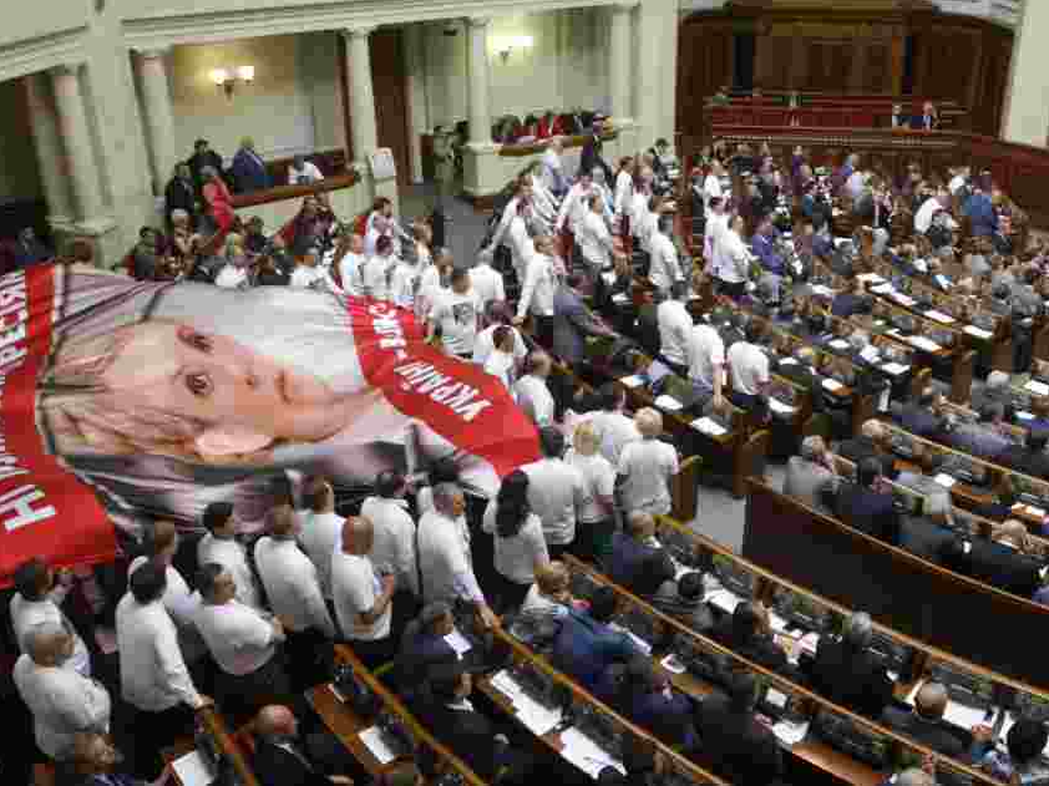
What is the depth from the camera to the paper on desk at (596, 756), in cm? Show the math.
Edge pixels: (563, 729), (621, 772)
Physical size across the line of sight ≈ 35.7 cm
Apparent size = √((621 − 563)² + (772 − 729)²) = 72 px
Focal length ≈ 1040 px
Depth = focal length × physical size / apparent size = 1040 × 35.7 / 72 = 515.7 cm
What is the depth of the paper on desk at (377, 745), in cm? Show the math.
Edge pixels: (367, 727), (387, 764)
Physical size across the line of sight ≈ 21.4 cm
Apparent size = √((387 − 367)² + (764 − 727)²) = 42 px
Depth = focal length × physical size / apparent size = 1040 × 21.4 / 42 = 529.9 cm
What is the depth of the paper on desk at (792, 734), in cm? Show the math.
Edge pixels: (770, 727), (809, 727)
Physical size across the line of sight ≈ 20.1 cm
Apparent size = 809 − 770 = 39 px
Depth = focal length × physical size / apparent size = 1040 × 20.1 / 39 = 536.0 cm
